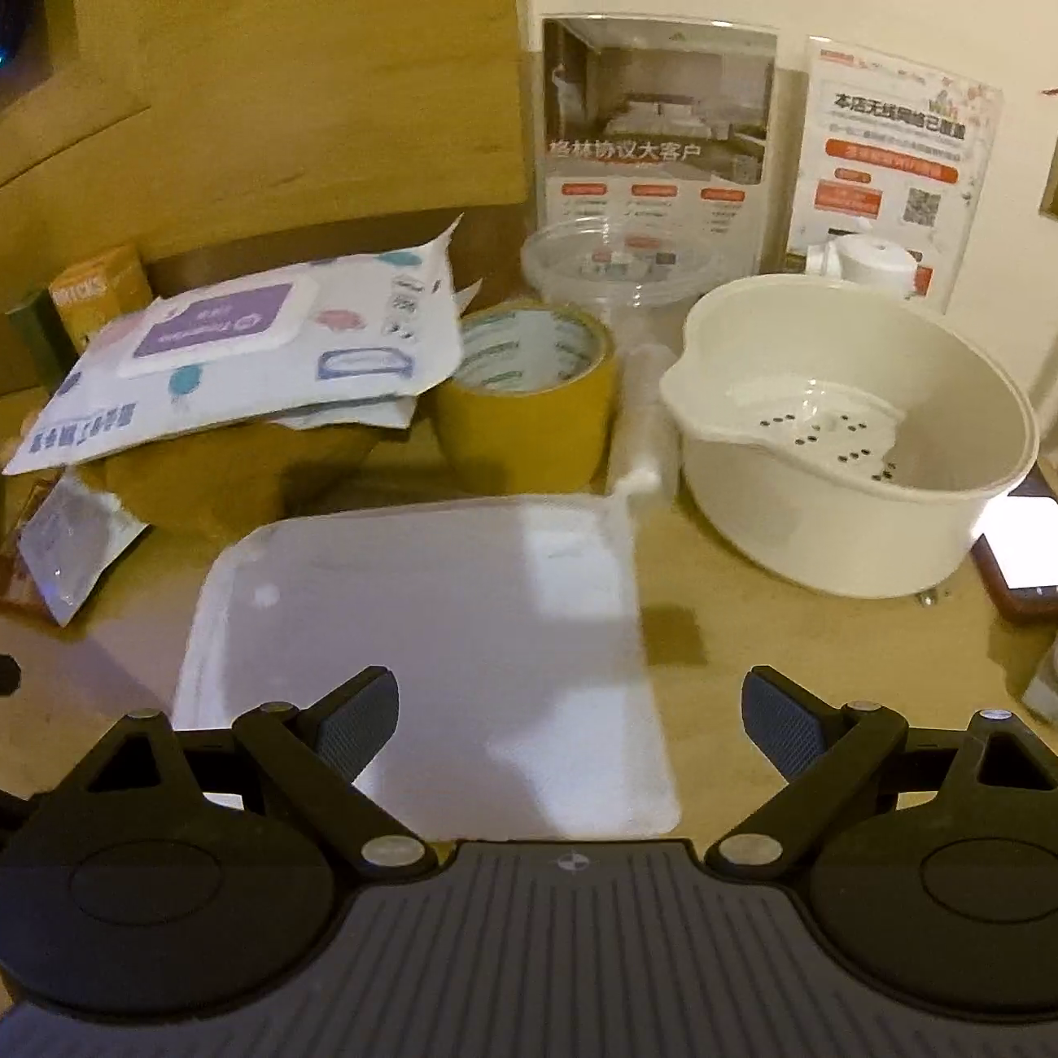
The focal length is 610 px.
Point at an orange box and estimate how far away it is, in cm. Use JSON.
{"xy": [100, 288], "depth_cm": 31.7}
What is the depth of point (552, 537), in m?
0.241
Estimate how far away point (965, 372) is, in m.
0.259
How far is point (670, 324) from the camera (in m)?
0.328
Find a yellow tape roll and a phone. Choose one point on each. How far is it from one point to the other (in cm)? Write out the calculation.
Yellow tape roll: at (521, 420), depth ≈ 26.3 cm
Phone: at (1036, 567), depth ≈ 24.3 cm
Offset across the image ≈ 26.6 cm
Depth offset = 26.3 - 24.3 = 2.0 cm
Distance = sqrt(offset across the image^2 + depth offset^2) = sqrt(26.6^2 + 2.0^2) = 26.7 cm
